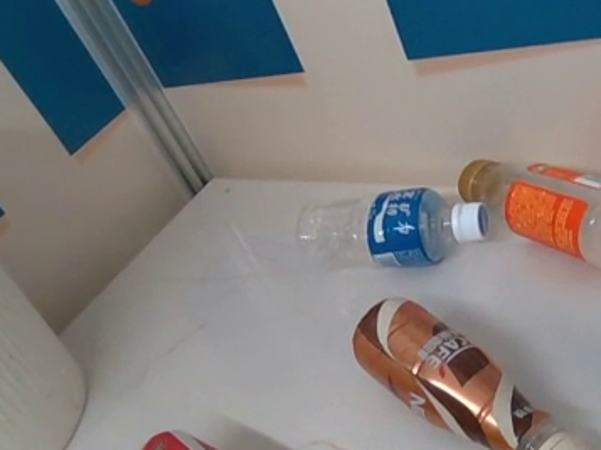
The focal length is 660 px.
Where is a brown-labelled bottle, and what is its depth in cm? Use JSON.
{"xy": [425, 361], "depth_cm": 41.2}
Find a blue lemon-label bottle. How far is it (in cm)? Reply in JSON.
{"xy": [394, 228], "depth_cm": 53.2}
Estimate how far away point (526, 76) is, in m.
0.513
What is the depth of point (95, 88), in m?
0.815
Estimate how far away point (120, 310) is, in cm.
74.1
